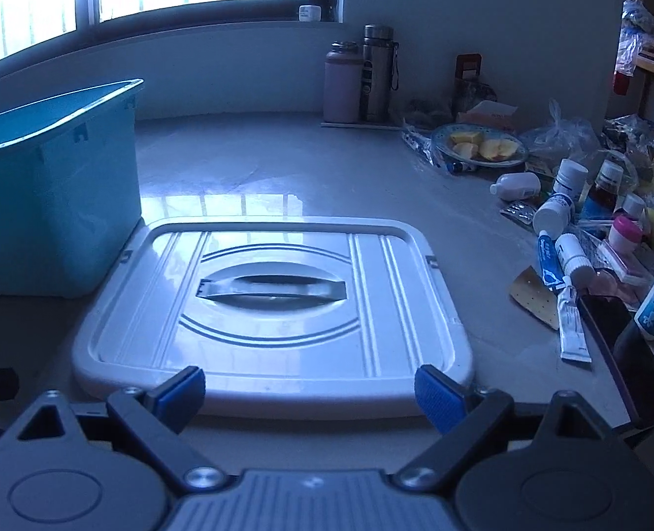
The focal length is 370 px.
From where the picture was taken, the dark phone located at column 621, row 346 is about 27.3 cm away.
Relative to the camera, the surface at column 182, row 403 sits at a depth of 11.0 cm.
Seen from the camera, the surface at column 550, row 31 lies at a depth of 71.0 cm.
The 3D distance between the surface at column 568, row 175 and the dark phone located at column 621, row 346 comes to 30.9 cm.
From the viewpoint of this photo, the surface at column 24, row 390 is 21.8 cm away.
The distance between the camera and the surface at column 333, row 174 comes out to 55.6 cm.
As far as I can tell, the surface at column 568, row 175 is 47.3 cm from the camera.
